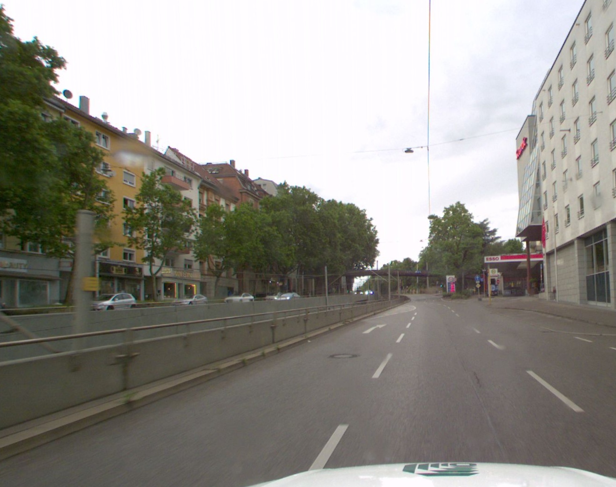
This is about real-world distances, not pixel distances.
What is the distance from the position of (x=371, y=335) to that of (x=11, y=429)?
12.1 meters

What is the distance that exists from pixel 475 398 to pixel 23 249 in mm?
46413

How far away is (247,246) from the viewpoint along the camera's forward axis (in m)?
59.4

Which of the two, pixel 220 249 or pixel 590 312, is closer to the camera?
pixel 590 312

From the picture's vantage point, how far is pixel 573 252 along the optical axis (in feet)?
105

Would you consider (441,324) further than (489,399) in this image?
Yes

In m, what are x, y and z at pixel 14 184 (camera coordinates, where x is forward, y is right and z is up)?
(32.97, -16.41, 3.17)

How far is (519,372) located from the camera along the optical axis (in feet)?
25.3

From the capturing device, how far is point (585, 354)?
933 cm

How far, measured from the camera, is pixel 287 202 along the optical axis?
76238 mm

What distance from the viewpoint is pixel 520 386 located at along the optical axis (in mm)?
6499

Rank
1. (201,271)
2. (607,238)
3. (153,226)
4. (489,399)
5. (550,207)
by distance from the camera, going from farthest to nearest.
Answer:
(201,271) → (153,226) → (550,207) → (607,238) → (489,399)

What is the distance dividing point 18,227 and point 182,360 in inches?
1306

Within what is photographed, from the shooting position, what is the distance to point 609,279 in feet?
81.8

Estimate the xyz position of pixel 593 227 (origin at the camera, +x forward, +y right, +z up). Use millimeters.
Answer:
(26684, 18876, 1289)

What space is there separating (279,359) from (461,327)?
11.2 meters

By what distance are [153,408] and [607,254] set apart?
28.7 meters

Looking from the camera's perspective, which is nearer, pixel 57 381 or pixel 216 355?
pixel 57 381

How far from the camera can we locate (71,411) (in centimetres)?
641

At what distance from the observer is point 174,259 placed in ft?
209

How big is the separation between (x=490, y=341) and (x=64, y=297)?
46.1 m

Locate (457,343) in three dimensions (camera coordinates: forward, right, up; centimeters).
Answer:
(1264, 441, -291)

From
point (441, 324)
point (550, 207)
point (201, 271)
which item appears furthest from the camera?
point (201, 271)
